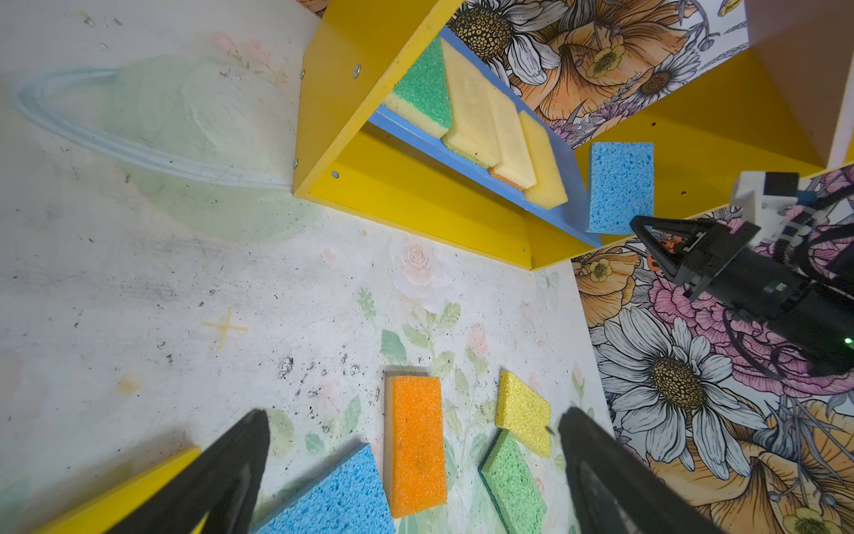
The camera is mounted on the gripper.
the pale tan sponge at pixel (547, 193) distance along gripper axis: 30.2 cm
TCP to the green sponge at pixel (505, 473) along tool axis: 16.3 cm
side offset the pale tan sponge at pixel (547, 193): 16.7 cm right
the green sponge at pixel (505, 473) side-to-side offset: 11.6 cm right
